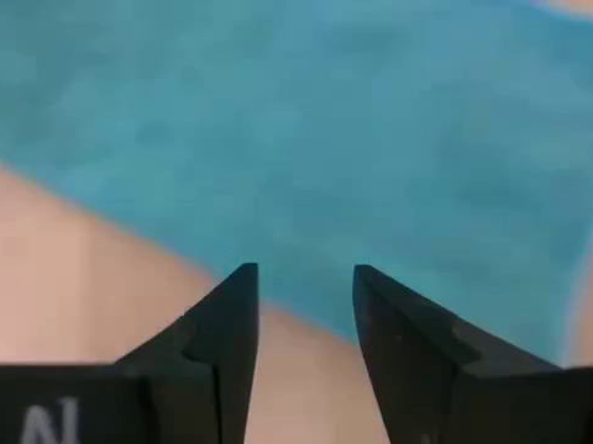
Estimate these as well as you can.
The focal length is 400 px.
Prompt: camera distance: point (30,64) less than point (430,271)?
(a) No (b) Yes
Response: (a) No

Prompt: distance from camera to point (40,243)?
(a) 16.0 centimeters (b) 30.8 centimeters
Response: (a) 16.0 centimeters

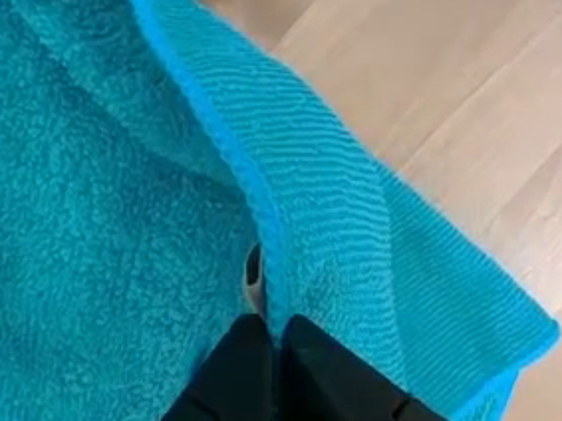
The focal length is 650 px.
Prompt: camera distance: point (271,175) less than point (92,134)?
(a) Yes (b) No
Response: (a) Yes

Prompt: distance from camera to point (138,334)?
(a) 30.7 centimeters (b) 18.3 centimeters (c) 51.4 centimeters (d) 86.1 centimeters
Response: (b) 18.3 centimeters

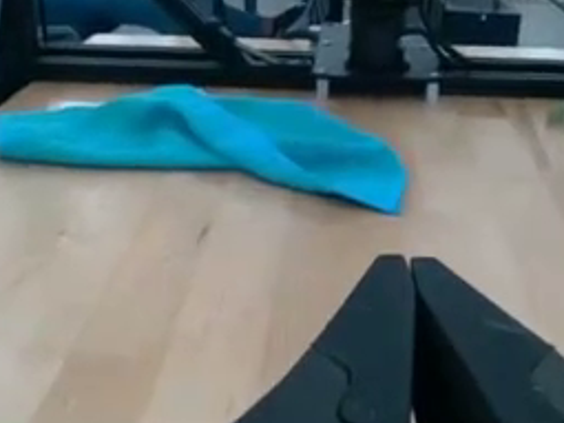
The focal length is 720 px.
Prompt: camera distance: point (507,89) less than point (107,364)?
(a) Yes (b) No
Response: (b) No

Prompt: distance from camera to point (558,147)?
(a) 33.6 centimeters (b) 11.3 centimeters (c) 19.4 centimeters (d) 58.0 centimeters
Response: (d) 58.0 centimeters

